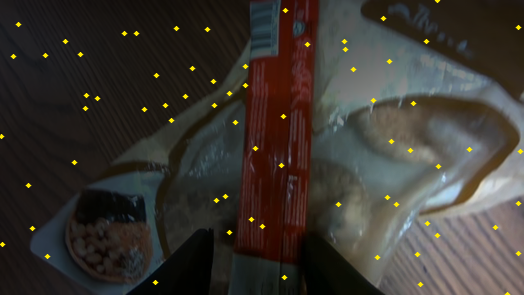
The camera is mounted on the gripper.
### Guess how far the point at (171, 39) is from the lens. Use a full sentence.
From the viewpoint of this photo, the point at (171, 39) is 15.7 cm away.

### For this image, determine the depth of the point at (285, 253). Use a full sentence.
The distance between the lens and the point at (285, 253) is 9.5 cm.

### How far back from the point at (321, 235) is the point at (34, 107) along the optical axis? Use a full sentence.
Relative to the point at (321, 235), the point at (34, 107) is further back by 6.6 cm.

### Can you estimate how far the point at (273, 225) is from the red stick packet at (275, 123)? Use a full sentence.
distance from the red stick packet at (275, 123) to the point at (273, 225) is roughly 3.8 cm

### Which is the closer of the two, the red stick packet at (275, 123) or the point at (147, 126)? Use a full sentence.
In the depth comparison of the red stick packet at (275, 123) and the point at (147, 126), the closer one is the red stick packet at (275, 123).

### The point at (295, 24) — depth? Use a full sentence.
Measured from the camera, the point at (295, 24) is 11.2 cm away.

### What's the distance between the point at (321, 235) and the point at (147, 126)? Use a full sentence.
Measured point to point, the point at (321, 235) and the point at (147, 126) are 11.2 cm apart.

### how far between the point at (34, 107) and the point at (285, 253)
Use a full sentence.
The segment joining the point at (34, 107) and the point at (285, 253) has a length of 18.3 cm.

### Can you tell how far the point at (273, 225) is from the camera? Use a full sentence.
The estimated depth of the point at (273, 225) from the camera is 9.7 cm.

